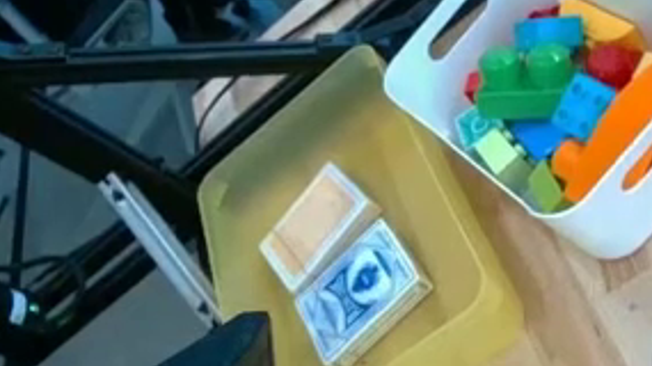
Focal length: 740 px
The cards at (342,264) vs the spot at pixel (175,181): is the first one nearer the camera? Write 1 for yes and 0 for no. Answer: 1
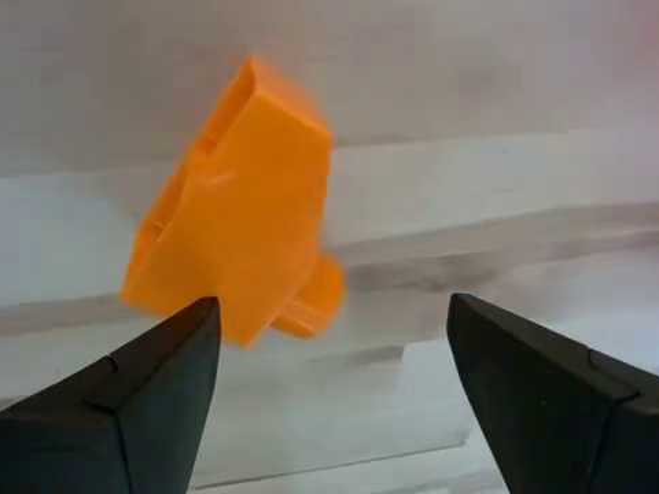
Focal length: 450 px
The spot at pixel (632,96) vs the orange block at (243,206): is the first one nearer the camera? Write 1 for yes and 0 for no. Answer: 0
